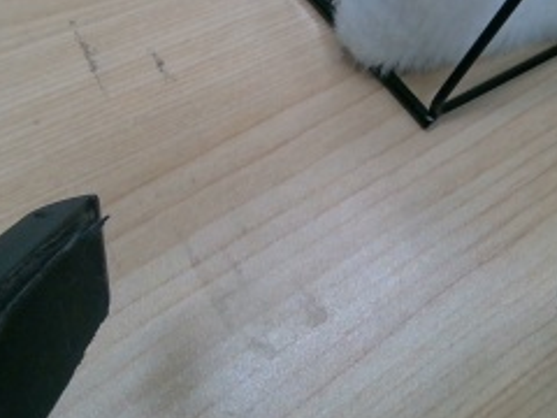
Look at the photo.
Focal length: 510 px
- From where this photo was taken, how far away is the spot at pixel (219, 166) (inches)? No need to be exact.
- 6 in
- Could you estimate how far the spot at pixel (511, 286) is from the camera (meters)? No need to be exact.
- 0.14 m
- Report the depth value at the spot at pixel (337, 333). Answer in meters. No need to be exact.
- 0.13 m
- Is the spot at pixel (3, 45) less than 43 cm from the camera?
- yes
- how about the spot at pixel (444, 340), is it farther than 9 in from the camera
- no
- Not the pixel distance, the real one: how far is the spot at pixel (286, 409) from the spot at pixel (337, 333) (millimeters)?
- 23 mm
